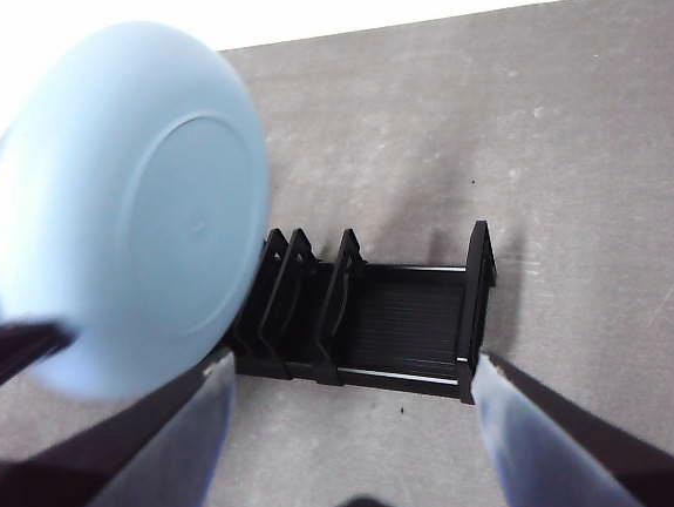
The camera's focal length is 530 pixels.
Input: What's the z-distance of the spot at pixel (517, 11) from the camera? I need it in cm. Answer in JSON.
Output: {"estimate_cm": 65.0}
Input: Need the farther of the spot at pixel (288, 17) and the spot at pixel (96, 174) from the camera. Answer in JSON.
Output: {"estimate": "spot at pixel (288, 17)"}
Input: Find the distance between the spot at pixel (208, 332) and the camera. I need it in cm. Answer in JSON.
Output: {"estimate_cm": 32.9}
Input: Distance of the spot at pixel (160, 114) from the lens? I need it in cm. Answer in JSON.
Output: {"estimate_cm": 26.8}
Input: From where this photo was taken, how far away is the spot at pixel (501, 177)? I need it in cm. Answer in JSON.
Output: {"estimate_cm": 51.3}
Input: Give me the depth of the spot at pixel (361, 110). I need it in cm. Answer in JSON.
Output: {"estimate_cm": 64.0}
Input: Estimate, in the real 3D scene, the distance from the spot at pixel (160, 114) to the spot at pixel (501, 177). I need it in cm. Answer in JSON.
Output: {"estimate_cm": 34.9}
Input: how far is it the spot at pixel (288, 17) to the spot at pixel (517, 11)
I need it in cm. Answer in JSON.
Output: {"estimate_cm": 31.3}
